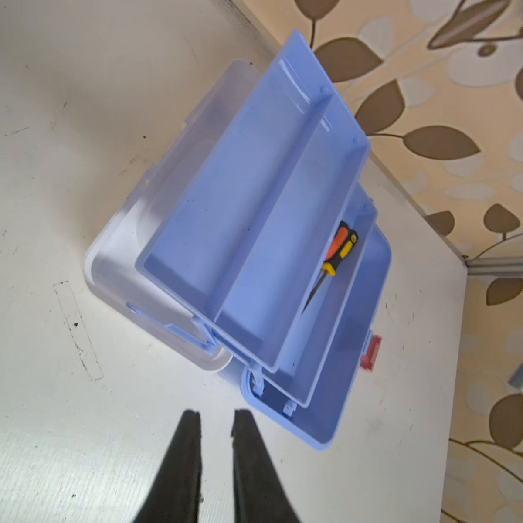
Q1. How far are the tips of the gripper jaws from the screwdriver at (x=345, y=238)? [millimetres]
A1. 282 mm

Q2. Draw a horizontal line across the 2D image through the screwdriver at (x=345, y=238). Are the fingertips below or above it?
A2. below

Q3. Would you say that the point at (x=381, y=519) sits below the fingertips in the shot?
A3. yes

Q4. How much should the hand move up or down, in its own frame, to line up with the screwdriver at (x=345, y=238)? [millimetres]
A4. 37 mm down

